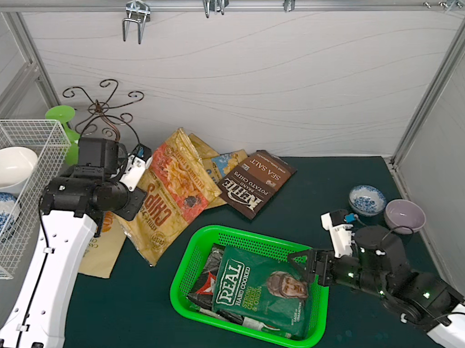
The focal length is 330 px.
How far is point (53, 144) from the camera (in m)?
0.74
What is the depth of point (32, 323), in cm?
40.2
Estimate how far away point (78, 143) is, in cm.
54.7
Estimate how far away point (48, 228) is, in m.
0.46
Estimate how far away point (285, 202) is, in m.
1.16
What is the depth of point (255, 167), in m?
1.19
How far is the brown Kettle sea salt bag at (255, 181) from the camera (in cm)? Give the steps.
True size: about 17.5 cm
Endpoints: (238, 164), (272, 198)
Size in pixels = sqrt((272 - 238)^2 + (198 - 164)^2) = 48 px
Depth = focal length * true size / size in pixels = 330 * 17.5 / 48 = 120.3 cm
